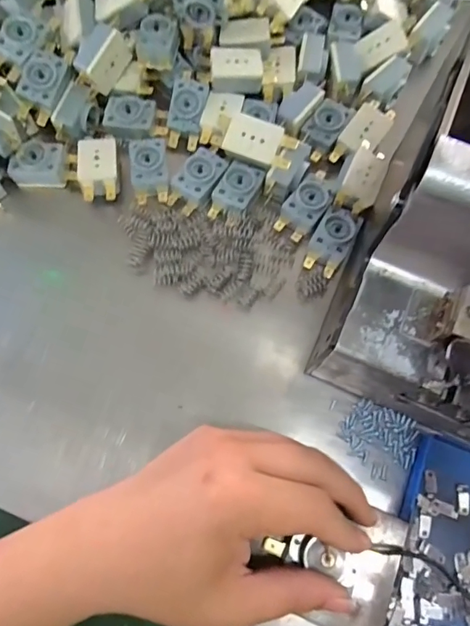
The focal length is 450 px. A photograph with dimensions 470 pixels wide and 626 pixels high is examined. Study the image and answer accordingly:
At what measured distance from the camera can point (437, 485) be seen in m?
0.268

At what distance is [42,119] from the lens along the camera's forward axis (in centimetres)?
33.0

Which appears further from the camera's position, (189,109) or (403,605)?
(189,109)

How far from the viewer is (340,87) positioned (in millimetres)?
341

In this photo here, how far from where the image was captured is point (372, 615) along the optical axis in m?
0.229

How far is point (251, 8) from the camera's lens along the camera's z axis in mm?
339

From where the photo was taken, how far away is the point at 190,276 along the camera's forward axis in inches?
12.05

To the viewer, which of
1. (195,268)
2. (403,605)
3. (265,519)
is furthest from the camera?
(195,268)

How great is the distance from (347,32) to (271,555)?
38.5cm

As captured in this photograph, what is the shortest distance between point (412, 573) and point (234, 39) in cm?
38.3

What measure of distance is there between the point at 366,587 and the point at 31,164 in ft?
1.119

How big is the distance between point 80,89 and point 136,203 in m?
0.095

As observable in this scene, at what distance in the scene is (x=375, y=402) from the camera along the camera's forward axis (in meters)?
0.286

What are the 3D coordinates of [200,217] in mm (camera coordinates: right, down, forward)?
(-25, -69, 324)

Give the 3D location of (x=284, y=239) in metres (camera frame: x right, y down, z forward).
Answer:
(0.035, -0.052, 0.320)

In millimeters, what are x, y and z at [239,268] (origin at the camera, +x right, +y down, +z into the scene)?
(3, -30, 309)

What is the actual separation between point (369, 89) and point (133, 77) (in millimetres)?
182

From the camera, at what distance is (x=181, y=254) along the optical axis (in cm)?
31.1

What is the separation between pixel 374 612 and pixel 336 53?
1.223 feet

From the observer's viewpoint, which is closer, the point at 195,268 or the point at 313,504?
the point at 313,504

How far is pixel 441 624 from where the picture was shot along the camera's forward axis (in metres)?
0.246

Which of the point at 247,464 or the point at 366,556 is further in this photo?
the point at 366,556

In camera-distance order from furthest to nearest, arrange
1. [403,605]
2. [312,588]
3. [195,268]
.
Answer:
[195,268] > [403,605] > [312,588]
